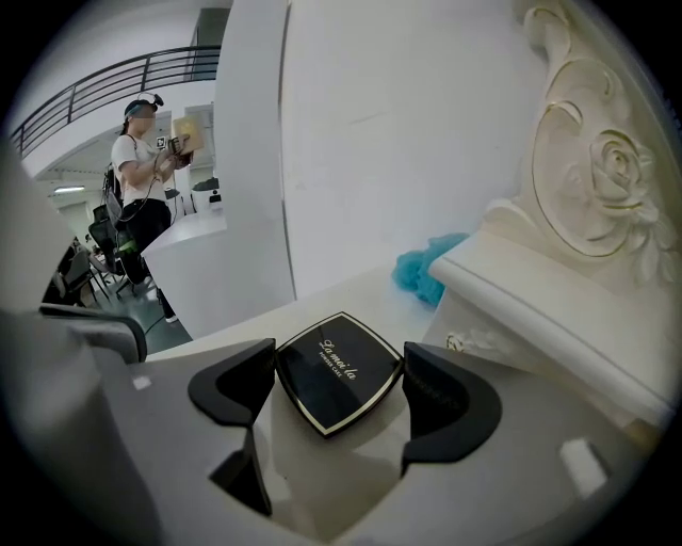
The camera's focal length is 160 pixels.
**Question:** Which is the more distant of the point at [327, 353] and the point at [327, 302]?
a. the point at [327, 302]
b. the point at [327, 353]
**Answer:** a. the point at [327, 302]

**Question:** Is the camera closer to the point at [406, 179] than to the point at [231, 166]?
a. No
b. Yes
**Answer:** b. Yes

**Question:** the depth at the point at [445, 323]?
a. 85mm
b. 44mm
**Answer:** a. 85mm

**Question:** In this picture, how far from the camera is the point at [243, 333]?
a. 136mm
b. 88mm
**Answer:** a. 136mm

**Question:** Distance of the point at [347, 364] from the lens?
a. 222mm
b. 328mm
c. 102mm
d. 150mm
**Answer:** c. 102mm

